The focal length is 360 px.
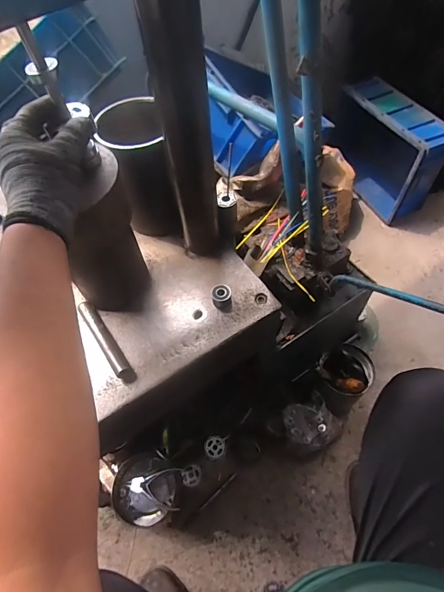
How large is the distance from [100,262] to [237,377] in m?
0.529

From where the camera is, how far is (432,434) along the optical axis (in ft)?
1.469

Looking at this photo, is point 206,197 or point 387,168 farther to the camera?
point 387,168

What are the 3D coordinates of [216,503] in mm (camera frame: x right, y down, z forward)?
(-13, 462, 798)

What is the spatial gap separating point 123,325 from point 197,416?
414mm

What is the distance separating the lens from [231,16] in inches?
40.03

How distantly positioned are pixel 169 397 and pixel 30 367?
0.668 meters

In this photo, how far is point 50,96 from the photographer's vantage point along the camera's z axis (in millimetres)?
371

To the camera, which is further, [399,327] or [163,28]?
[399,327]

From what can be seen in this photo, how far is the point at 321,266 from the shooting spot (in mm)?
702

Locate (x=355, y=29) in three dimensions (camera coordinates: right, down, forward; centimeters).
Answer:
(44.7, -89.0, 119.9)

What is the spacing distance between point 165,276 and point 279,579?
649 mm

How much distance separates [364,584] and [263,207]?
65.3cm

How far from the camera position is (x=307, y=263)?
70.8 cm

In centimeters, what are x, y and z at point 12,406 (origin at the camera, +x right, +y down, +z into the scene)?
(-12.8, 6.7, 22.0)

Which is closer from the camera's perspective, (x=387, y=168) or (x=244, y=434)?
(x=244, y=434)

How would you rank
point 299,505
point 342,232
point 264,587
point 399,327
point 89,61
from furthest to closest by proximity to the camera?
point 342,232, point 399,327, point 299,505, point 264,587, point 89,61

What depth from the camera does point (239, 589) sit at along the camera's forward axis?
722 mm

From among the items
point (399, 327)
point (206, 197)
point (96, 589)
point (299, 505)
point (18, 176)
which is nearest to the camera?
point (96, 589)

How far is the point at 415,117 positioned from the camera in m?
1.087

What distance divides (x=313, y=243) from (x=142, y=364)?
1.232 ft

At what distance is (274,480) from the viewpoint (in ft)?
2.654

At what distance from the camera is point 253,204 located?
30.79 inches
